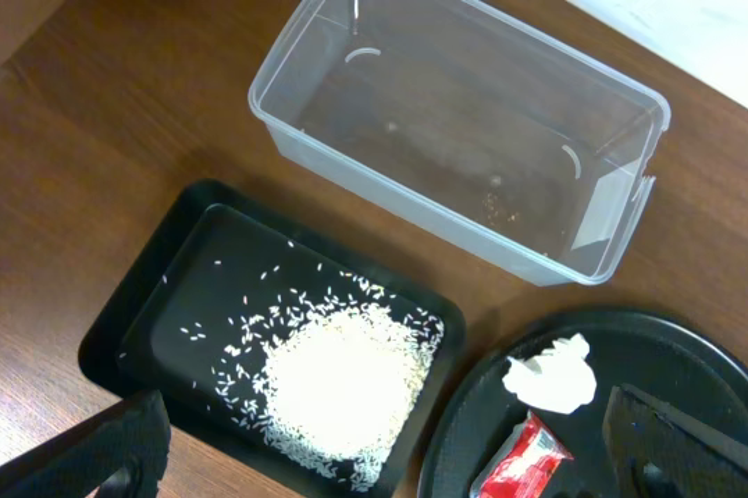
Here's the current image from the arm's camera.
<question>If air were blown at the red sachet @ [515, 477] from the photo's middle outward, which way would the red sachet @ [515, 477] be pushed, left or right?</question>
<answer>Right.</answer>
<question>If you stood beside the camera facing the same way as the lens, which side is the round tray @ [649, 354] on, left or right?</question>
<answer>Right.</answer>
<question>Should a person facing the camera turn right to look at the white tissue @ [551, 380]?</question>
<answer>No.</answer>
<question>The white tissue @ [551, 380] gets reached by a sideways scan starting at the image centre if the scan goes which way, left or right?</question>
<answer>Right.</answer>
<question>Were the photo printed and hung upside down on a wall, which of the white tissue @ [551, 380] or the red sachet @ [515, 477] would be seen nearer the floor?</question>
<answer>The white tissue.</answer>
